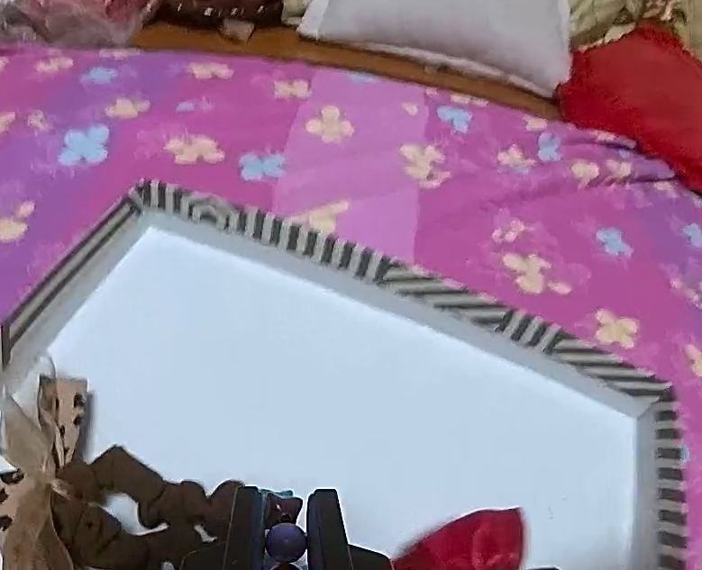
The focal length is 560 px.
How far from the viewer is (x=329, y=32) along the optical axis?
0.73 m

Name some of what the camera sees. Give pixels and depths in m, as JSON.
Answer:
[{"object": "pink flowered bedspread", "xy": [19, 166], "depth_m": 0.362}, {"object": "white foam tray", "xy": [379, 373], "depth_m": 0.283}, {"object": "leopard-print bow", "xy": [37, 472], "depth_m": 0.176}, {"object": "brown scrunchie", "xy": [145, 499], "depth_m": 0.189}, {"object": "red cushion", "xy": [677, 121], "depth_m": 0.633}]

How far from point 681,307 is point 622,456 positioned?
19.4 cm

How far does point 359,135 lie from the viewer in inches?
18.04

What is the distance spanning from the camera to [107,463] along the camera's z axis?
7.56 inches

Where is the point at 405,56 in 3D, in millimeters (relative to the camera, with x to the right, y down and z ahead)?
(82, -326, 740)

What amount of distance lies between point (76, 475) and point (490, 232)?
32.3 centimetres

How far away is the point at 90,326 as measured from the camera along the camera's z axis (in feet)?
0.87

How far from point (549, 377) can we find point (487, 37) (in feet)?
1.97

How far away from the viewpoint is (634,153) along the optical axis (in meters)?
0.58

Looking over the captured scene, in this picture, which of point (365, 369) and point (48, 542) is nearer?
point (48, 542)

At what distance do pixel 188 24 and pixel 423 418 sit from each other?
667 millimetres

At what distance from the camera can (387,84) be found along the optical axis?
555mm

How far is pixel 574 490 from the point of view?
0.843 ft

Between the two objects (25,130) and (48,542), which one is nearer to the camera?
(48,542)

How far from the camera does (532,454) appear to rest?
26.8 centimetres

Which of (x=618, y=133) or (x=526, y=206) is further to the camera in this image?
(x=618, y=133)

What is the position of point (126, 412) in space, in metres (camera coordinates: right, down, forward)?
(-0.103, 0.057, 0.236)
